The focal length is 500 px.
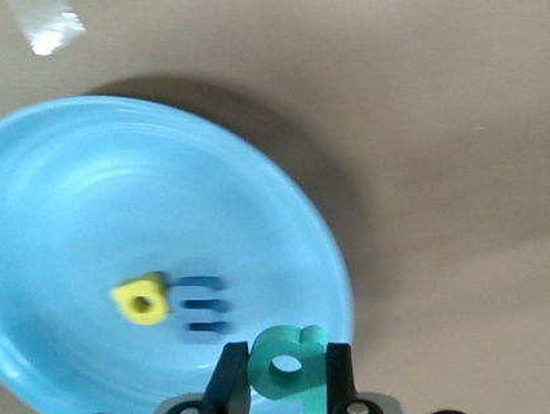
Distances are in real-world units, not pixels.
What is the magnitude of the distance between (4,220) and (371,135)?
0.583 ft

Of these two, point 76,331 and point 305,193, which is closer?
point 305,193

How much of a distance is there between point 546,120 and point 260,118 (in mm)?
119

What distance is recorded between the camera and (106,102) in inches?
7.82

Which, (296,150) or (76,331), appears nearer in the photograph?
(296,150)

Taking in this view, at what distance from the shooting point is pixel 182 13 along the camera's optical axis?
0.660 ft

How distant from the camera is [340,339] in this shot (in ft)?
0.74

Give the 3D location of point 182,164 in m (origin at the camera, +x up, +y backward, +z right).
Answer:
(0.019, -0.226, -0.040)

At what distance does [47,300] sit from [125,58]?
13.6 cm

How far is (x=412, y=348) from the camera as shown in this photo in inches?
9.93

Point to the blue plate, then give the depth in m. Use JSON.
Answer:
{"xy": [57, 229], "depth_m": 0.253}

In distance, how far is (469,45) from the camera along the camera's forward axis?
7.32 inches

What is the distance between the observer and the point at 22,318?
0.27m

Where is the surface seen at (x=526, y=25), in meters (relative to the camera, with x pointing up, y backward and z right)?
(0.069, -0.179, 0.096)

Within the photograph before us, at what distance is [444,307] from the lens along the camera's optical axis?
0.781ft

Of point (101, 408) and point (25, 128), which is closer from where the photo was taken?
point (25, 128)

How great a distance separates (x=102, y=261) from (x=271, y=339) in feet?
0.44

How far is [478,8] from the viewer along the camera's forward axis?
0.589 ft
